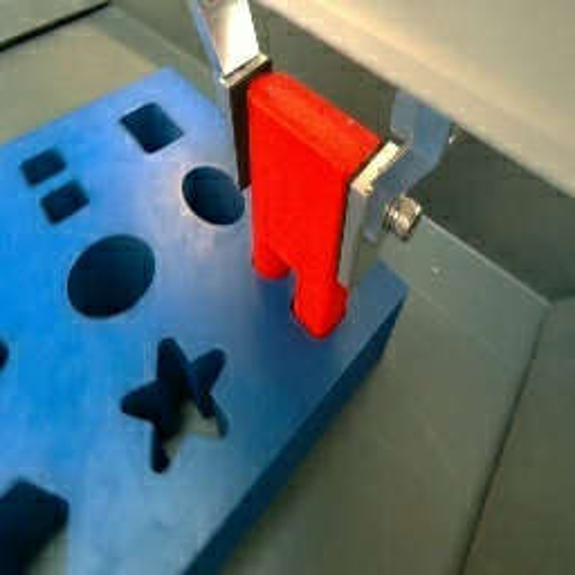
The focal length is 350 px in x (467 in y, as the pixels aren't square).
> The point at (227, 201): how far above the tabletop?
Its height is 4.4 cm.
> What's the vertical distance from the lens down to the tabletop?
The camera is at 19.7 cm.
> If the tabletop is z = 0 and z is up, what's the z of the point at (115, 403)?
Its height is 5.5 cm.
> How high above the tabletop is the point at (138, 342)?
Its height is 5.8 cm.
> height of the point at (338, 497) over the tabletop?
It's 0.0 cm up.
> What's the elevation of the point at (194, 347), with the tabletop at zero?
Its height is 5.8 cm.
